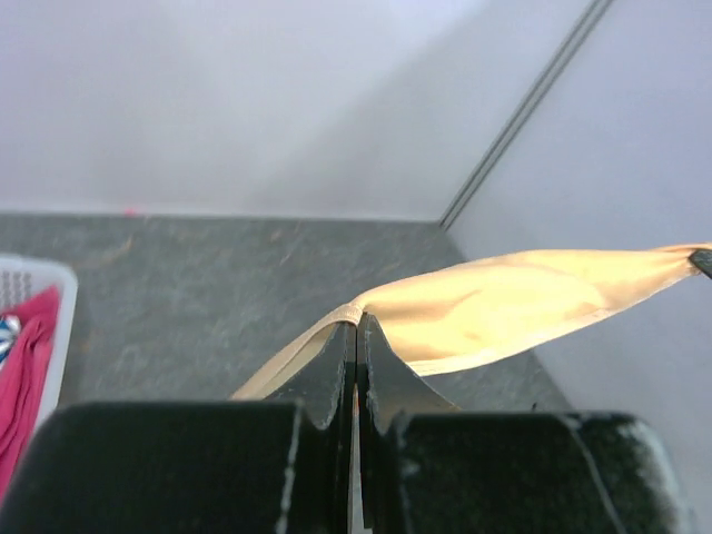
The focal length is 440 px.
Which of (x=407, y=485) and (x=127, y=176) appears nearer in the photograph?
(x=407, y=485)

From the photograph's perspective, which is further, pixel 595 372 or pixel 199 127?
pixel 595 372

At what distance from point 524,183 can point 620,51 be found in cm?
31.0

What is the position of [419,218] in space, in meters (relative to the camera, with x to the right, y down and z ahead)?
(0.154, -0.134, 1.165)

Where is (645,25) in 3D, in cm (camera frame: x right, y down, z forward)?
(52.2, -44.8, 79.3)

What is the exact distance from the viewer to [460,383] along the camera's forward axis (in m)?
0.82

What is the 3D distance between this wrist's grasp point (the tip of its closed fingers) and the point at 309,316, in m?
0.64

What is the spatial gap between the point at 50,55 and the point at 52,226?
10.27 inches

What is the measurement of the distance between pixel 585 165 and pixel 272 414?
3.318ft

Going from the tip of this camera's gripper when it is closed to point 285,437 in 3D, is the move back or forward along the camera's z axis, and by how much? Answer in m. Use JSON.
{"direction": "back", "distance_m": 0.117}

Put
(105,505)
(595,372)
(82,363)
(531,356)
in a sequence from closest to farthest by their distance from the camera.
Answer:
(105,505)
(82,363)
(595,372)
(531,356)

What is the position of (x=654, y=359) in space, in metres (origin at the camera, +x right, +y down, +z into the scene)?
(0.546, 0.170, 0.805)

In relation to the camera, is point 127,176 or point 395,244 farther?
point 395,244

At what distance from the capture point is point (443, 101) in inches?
35.19

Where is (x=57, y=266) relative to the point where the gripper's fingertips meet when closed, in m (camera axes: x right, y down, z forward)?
(-0.370, -0.021, 0.376)

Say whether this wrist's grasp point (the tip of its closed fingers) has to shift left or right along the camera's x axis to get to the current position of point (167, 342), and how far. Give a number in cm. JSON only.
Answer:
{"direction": "left", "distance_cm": 28.3}

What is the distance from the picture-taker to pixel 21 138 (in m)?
0.61

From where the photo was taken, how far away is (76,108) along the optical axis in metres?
0.61

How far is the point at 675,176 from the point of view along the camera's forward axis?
2.516ft

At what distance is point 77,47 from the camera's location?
561 millimetres

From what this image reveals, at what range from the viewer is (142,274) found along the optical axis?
2.277 feet

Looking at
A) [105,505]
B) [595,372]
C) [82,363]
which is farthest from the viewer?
[595,372]

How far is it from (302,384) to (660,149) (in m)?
0.92

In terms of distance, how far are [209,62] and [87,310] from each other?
15.88 inches

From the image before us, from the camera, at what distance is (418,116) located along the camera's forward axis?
0.90 m

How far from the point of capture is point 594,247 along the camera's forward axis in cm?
89.1

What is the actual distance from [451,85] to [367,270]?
0.41 m
